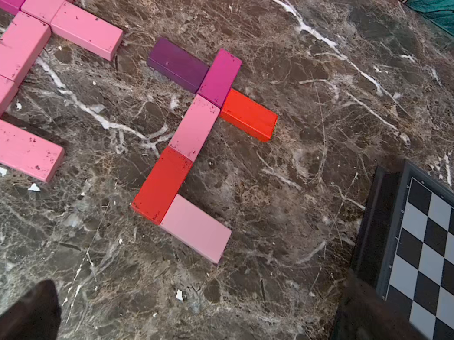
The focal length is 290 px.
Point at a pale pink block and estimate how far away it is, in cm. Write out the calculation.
Location: (186, 221)
Opposite edges: (168, 209), (224, 248)
Span in pixels = sqrt((224 - 168)^2 + (248 - 209)^2) = 68 px
Real span ≈ 5.9 cm
Distance = focal length * real span / span in pixels = 290 * 5.9 / 68 = 25.2 cm
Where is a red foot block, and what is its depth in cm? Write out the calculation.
Location: (154, 198)
Opposite edges: (148, 176), (176, 193)
Span in pixels = sqrt((176 - 148)^2 + (193 - 176)^2) = 33 px
Real span ≈ 2.9 cm
Distance = focal length * real span / span in pixels = 290 * 2.9 / 33 = 25.5 cm
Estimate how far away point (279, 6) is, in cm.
38.7
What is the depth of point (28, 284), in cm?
22.6
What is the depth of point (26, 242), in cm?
23.3
